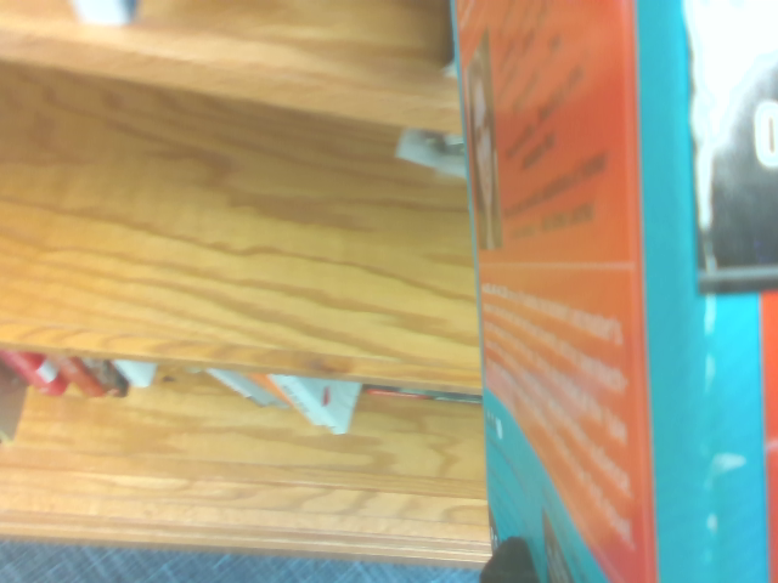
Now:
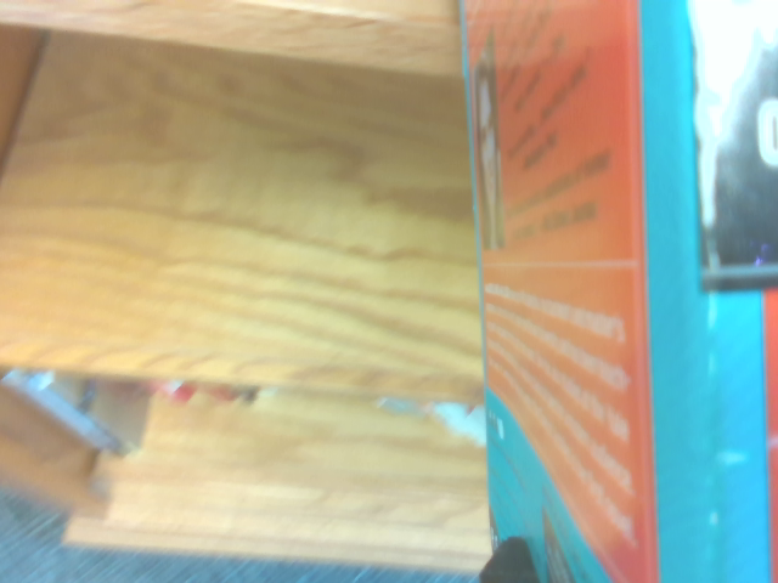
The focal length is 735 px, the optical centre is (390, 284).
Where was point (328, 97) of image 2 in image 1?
[200, 118]
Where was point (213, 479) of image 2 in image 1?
[82, 467]
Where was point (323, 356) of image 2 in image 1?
[183, 332]
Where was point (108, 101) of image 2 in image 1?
[0, 108]
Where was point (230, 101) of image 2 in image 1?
[111, 115]
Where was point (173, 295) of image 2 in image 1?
[50, 277]
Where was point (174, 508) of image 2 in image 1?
[42, 494]
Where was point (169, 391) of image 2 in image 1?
[45, 381]
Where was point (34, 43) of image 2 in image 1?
out of view
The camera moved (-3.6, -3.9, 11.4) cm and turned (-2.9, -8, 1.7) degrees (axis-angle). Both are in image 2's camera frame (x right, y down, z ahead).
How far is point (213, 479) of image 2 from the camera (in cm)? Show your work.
In image 1: (82, 467)
Lens distortion: small
Without the rotation = (82, 467) rotated by (2.9, 8, -1.7) degrees = (204, 428)
Disparity in y = 428 - 479 = -51 px
Pixels from centre = 428 - 284 = 144 px
Depth = (focal length * move down - pixels from centre * move ahead) / disparity = (735 * (-3.9) - 144 * 11.4) / (-51) = (-2866.5 - 1641.6) / (-51) = -4508.1 / (-51) = 88.4 cm
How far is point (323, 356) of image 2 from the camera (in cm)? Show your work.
In image 1: (183, 332)
Lens distortion: small
Without the rotation = (183, 332) rotated by (2.9, 8, -1.7) degrees = (291, 298)
Disparity in y = 298 - 356 = -58 px
Pixels from centre = 298 - 284 = 14 px
Depth = (focal length * move down - pixels from centre * move ahead) / disparity = (735 * (-3.9) - 14 * 11.4) / (-58) = (-2866.5 - 159.6) / (-58) = -3026.1 / (-58) = 52.2 cm
